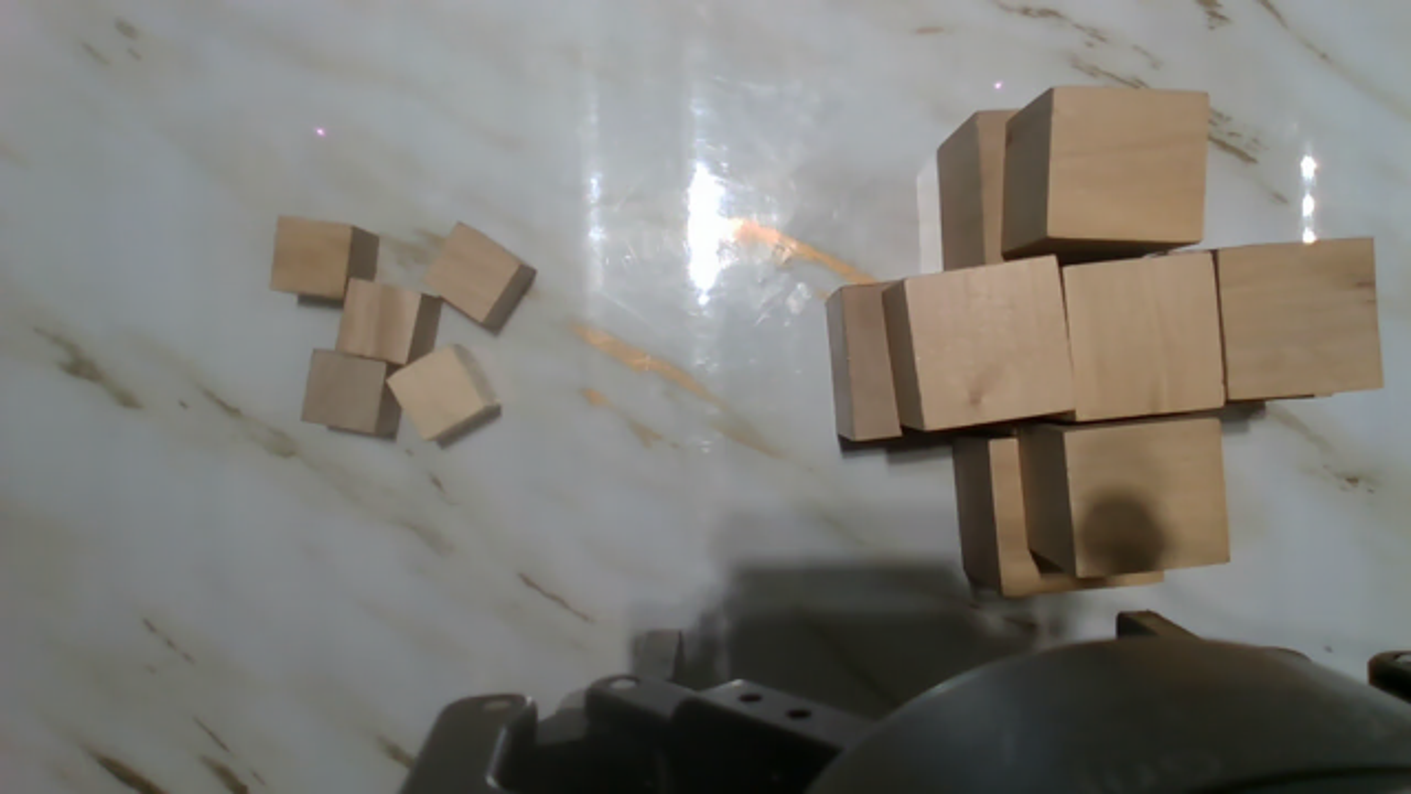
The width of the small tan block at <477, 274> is 4 centimeters.
